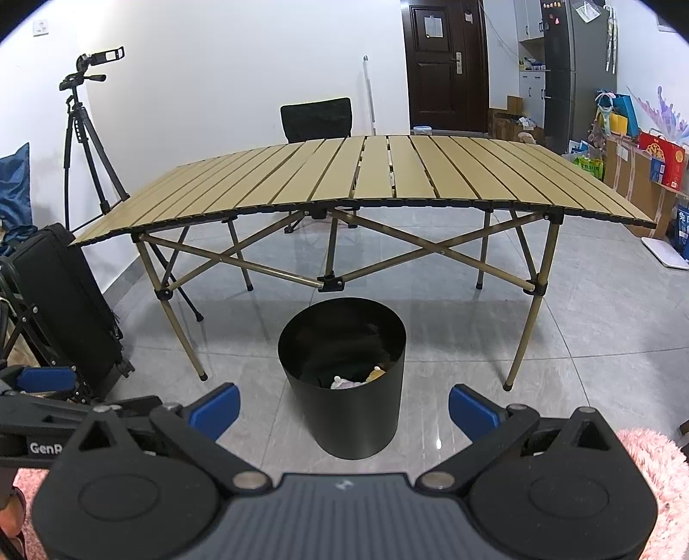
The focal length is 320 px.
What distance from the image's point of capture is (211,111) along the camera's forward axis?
5.785 ft

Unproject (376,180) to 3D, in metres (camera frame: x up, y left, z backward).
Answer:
(0.207, -0.048, -0.477)

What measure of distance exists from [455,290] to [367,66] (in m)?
1.54

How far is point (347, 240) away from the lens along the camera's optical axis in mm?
1377

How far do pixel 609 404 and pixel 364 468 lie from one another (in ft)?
2.19

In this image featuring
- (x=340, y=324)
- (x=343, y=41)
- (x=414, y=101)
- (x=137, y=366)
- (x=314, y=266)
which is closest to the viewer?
(x=340, y=324)

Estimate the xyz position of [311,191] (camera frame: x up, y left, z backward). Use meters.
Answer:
(0.182, 0.053, -0.461)

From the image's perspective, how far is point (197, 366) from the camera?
2.660ft

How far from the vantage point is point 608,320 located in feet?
2.76

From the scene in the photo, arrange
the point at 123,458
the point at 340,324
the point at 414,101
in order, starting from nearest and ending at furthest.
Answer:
1. the point at 123,458
2. the point at 340,324
3. the point at 414,101

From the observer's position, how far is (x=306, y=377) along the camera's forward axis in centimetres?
65.8

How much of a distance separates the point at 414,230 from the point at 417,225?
0.191 ft

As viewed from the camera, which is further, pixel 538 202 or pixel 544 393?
pixel 544 393

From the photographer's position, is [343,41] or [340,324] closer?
[340,324]

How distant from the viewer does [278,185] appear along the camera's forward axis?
0.51 m

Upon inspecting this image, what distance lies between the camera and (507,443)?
65mm

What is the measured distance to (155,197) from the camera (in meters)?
0.62

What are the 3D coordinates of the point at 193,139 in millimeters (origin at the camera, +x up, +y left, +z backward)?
(1259, 1120, -1899)

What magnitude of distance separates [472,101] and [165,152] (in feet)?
12.02

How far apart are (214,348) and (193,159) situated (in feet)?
5.87

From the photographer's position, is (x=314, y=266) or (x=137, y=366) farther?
(x=314, y=266)

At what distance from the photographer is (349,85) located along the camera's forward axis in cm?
163.9

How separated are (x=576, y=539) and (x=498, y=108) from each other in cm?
469.0
